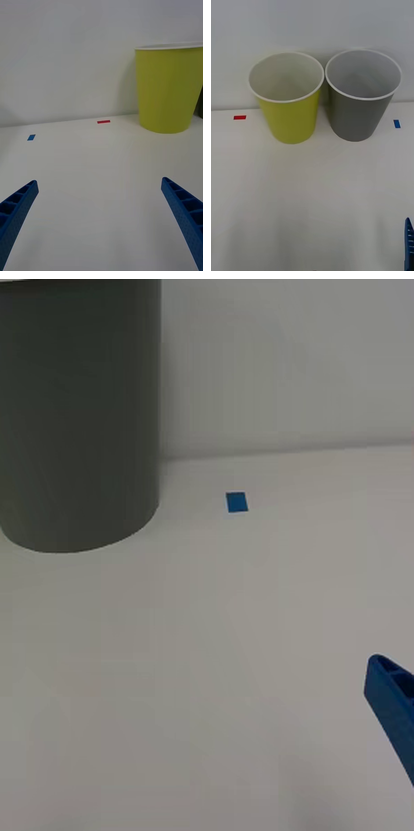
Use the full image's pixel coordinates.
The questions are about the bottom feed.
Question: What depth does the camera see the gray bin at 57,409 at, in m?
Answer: 0.386m

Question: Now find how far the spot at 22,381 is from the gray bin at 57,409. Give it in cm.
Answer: 3.1cm

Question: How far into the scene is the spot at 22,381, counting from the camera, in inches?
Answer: 14.5in

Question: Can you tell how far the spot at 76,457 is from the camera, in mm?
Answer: 416mm

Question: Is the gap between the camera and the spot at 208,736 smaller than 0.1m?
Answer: no

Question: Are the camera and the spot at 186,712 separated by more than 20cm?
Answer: yes

